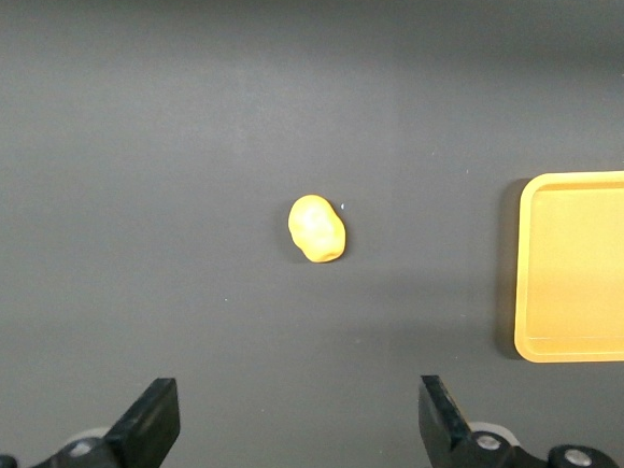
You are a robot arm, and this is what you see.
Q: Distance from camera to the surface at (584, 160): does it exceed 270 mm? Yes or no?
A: yes
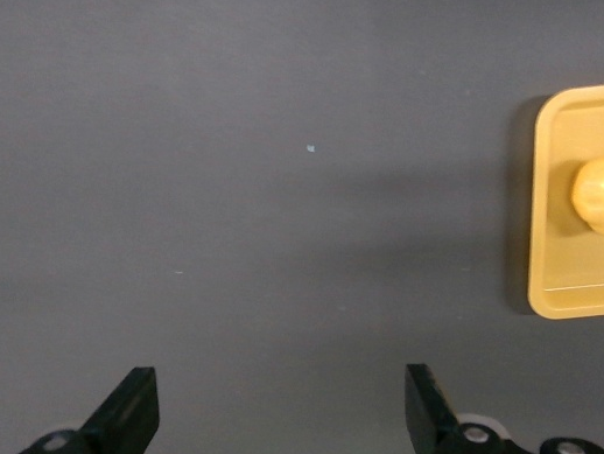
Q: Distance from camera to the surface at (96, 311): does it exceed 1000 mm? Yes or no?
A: no
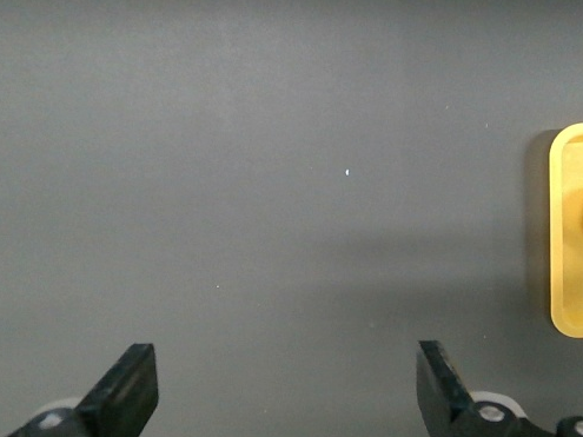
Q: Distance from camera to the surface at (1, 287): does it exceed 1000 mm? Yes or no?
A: no
